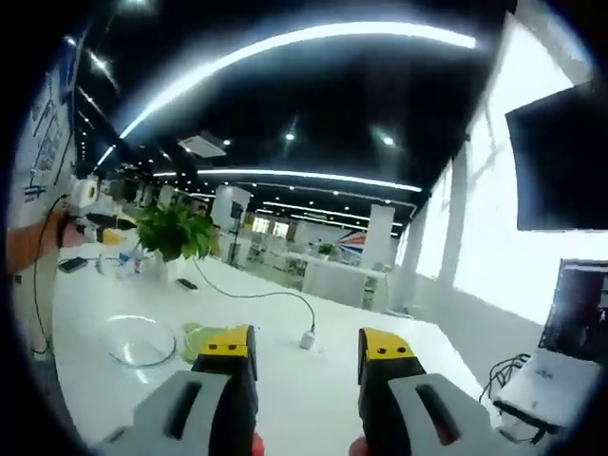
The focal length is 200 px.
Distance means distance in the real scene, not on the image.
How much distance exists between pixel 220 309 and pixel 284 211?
16.313 feet

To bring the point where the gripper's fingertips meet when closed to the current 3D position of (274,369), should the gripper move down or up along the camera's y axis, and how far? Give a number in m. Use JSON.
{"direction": "down", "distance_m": 0.243}

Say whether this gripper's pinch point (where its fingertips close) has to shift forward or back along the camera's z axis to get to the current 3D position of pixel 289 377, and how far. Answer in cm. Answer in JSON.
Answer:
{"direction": "forward", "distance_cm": 22.1}

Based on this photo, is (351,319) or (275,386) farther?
(351,319)

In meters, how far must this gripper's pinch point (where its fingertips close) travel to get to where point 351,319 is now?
0.782

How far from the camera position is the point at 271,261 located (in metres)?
4.954

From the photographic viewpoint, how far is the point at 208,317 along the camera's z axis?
0.516m

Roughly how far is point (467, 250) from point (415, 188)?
266.3cm

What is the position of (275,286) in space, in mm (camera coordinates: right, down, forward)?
(-238, 304, 1141)

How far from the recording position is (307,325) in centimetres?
67.5

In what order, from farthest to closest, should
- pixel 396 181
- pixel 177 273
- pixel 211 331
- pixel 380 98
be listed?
pixel 396 181, pixel 380 98, pixel 177 273, pixel 211 331

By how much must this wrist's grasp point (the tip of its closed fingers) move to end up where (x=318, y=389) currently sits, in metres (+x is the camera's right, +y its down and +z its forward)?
(-0.005, 0.262, 0.194)

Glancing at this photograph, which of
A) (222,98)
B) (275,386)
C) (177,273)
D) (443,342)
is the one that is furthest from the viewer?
(222,98)

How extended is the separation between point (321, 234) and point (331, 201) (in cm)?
94.6

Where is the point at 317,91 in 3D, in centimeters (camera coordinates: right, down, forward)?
(2.9, -187.1, 214.8)

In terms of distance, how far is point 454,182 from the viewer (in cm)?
223.2

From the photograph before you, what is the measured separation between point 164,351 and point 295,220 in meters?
5.187

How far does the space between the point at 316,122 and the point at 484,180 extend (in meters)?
2.464

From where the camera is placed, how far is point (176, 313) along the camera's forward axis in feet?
1.489

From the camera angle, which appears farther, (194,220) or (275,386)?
(194,220)

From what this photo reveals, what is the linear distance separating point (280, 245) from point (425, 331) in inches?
179.52

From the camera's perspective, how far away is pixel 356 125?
8.709 ft

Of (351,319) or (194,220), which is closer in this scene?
(194,220)

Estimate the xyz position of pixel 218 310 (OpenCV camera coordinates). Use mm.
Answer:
(-329, 258, 596)

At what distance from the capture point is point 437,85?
4.679ft

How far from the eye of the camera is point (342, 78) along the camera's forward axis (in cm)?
183.9

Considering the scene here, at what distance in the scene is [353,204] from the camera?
17.875ft
